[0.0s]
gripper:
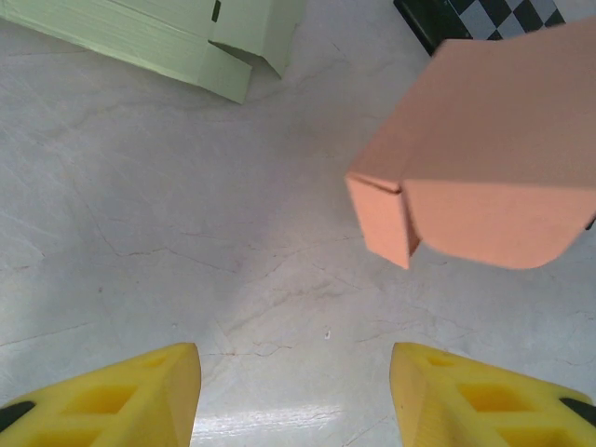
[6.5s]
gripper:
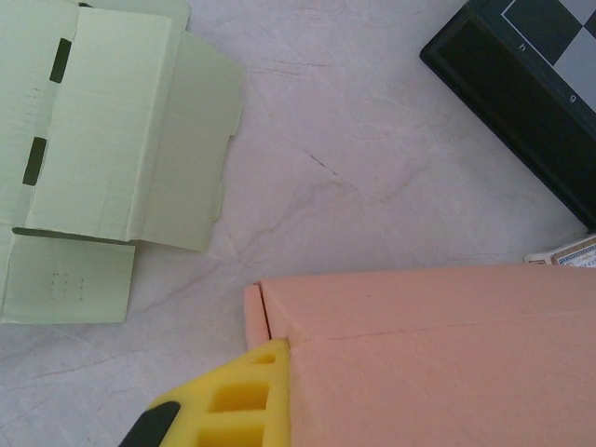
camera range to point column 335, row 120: 0.206 m
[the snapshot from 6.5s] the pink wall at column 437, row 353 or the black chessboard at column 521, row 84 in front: the pink wall
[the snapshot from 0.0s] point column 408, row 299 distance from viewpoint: 0.377 m
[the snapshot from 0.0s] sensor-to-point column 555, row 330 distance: 0.462 m
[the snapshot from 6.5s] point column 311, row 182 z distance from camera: 0.196 m
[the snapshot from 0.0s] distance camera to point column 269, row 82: 0.337 m
